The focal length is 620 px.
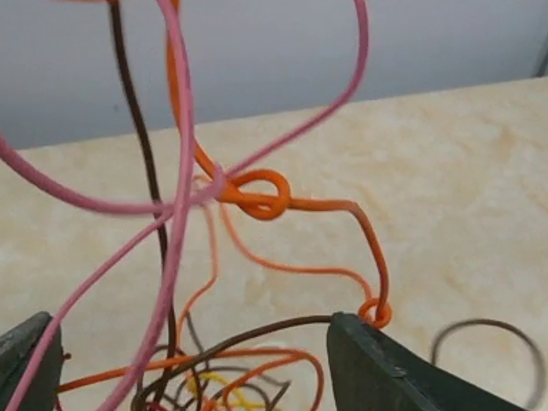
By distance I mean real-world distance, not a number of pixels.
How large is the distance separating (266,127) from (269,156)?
0.045m

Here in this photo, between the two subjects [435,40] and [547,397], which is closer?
[547,397]

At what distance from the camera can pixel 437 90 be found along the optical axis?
0.737m

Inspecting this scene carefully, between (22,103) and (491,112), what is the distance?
1.506 feet

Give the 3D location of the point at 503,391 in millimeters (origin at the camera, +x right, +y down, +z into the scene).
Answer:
(141, 116, 389)

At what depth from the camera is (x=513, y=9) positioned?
709 millimetres

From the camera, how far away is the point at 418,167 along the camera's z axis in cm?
56.2

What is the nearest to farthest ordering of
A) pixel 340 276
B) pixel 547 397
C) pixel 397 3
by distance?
pixel 547 397
pixel 340 276
pixel 397 3

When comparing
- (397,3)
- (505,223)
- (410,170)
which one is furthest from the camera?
(397,3)

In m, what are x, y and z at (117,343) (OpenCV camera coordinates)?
(-0.101, 0.089, 0.385)

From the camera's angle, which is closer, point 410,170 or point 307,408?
point 307,408

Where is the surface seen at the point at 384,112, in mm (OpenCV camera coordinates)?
(107, -91, 631)

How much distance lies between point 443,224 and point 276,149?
15.8cm

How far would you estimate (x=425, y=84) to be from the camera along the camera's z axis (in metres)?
0.727

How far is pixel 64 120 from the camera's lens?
58.2 cm

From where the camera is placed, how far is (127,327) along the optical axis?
395mm

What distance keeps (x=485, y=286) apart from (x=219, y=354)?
202 millimetres

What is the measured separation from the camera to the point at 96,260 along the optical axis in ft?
1.442

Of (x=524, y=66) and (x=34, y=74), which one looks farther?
(x=524, y=66)

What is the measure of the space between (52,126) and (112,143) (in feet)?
0.250

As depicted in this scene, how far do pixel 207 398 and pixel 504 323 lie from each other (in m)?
0.212

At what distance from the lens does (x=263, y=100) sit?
654mm

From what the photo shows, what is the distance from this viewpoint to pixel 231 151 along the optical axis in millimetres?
555
